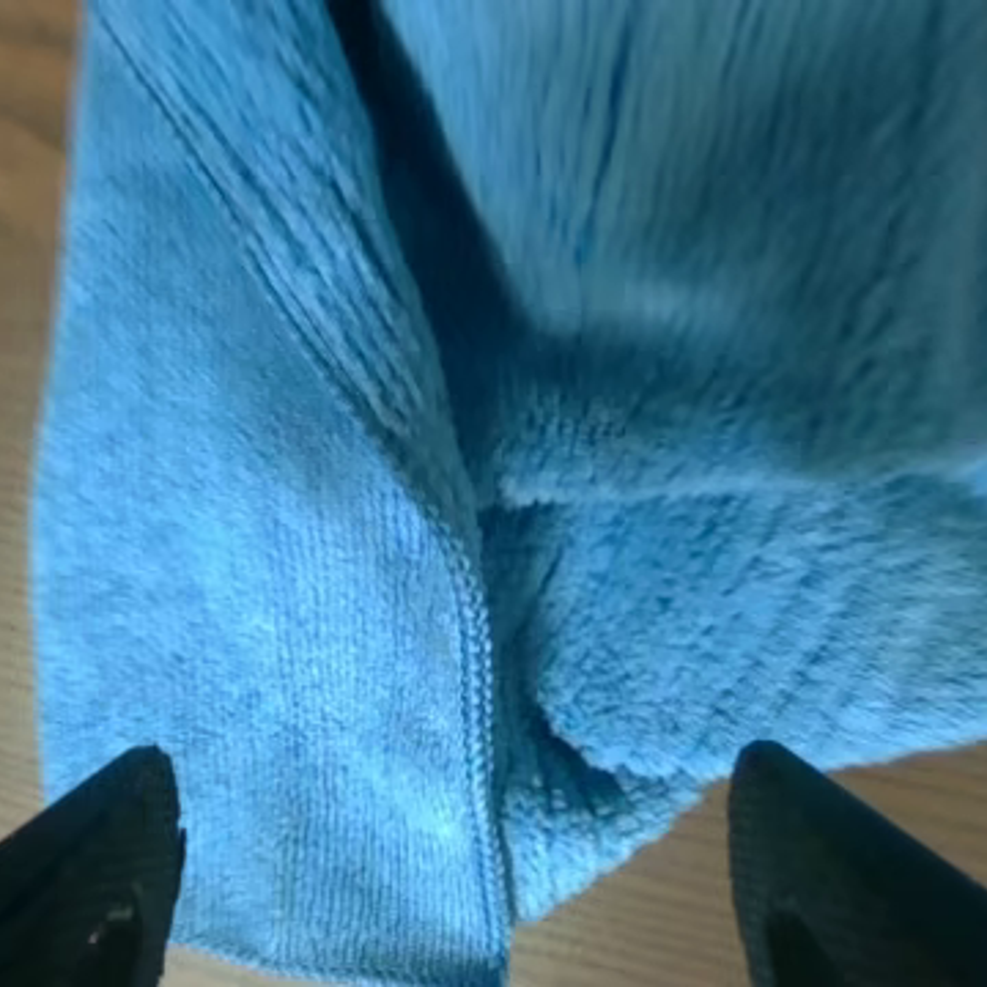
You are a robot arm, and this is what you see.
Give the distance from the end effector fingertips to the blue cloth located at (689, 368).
about 8.5 cm

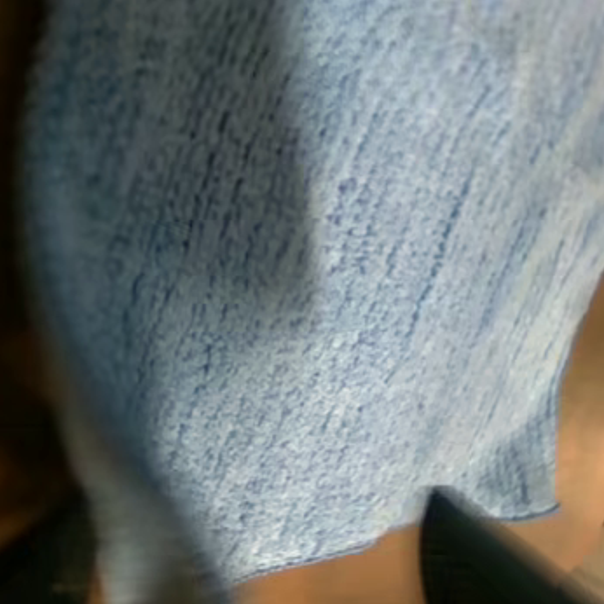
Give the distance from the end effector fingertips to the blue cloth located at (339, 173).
about 7.2 cm

